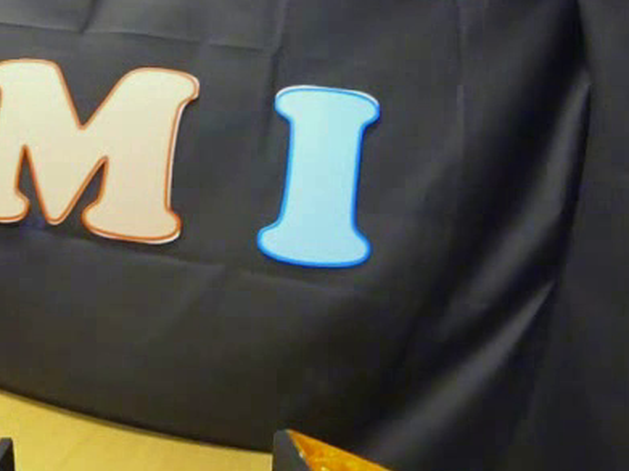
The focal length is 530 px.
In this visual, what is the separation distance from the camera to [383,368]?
31.72 inches

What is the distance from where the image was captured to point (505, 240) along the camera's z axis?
0.836 meters

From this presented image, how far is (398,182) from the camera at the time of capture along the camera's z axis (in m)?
0.799

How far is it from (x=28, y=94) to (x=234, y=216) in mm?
407

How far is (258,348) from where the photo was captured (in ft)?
2.496

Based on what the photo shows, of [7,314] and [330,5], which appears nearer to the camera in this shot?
[7,314]

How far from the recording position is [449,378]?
0.839 meters

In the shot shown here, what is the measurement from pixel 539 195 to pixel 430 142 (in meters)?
0.230

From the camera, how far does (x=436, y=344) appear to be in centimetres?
82.2

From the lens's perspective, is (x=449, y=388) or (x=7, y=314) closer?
(x=7, y=314)

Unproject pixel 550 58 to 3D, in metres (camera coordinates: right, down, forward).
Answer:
(0.471, -0.351, 0.845)

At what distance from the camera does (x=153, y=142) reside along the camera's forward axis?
2.436 ft

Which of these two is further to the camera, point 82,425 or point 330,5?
point 330,5

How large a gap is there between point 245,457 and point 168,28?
31.12 inches

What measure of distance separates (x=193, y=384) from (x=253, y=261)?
237 mm

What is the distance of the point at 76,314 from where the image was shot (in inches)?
28.42

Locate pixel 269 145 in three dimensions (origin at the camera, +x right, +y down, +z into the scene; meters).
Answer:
(-0.065, -0.155, 0.773)

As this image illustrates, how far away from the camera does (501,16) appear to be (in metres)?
0.845

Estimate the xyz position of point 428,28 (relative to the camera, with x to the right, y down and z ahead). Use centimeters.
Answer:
(22.3, -39.6, 82.3)

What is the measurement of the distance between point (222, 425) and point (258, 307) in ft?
0.738

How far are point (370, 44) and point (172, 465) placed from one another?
2.630ft
